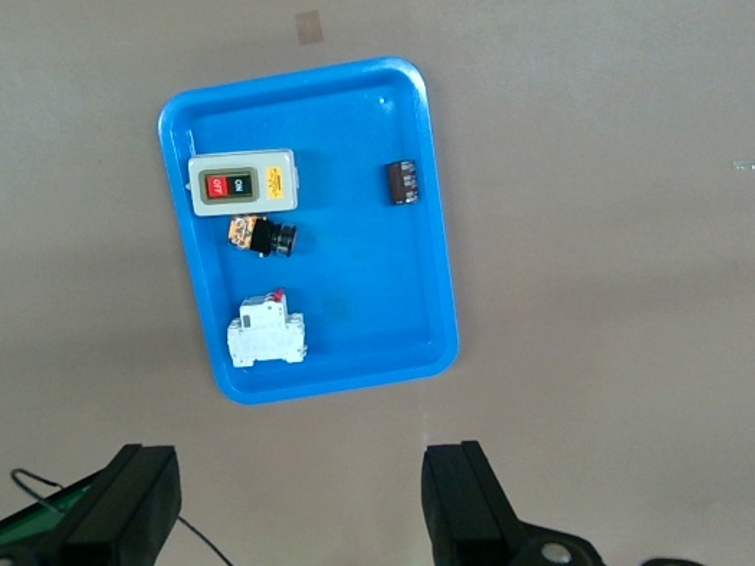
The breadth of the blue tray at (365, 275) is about 26.3cm.
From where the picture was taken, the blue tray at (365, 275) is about 60.1cm away.
